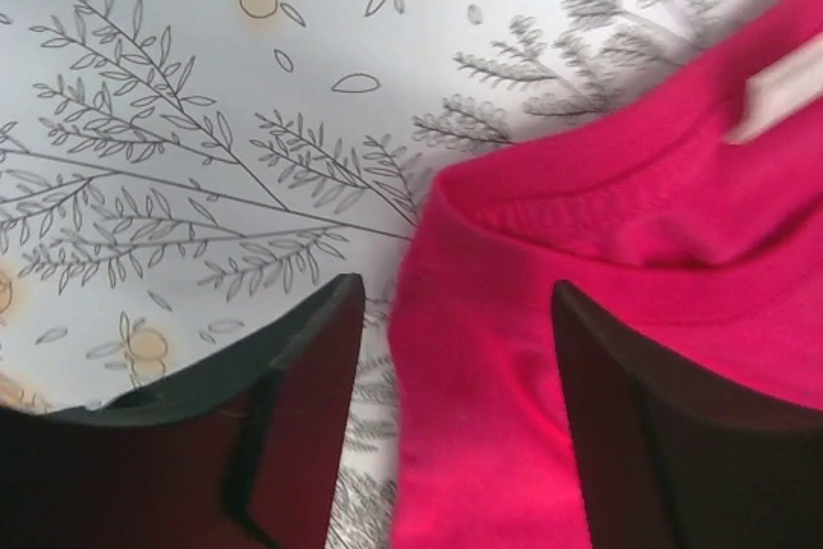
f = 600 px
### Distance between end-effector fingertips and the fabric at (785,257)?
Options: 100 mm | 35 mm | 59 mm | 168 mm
100 mm

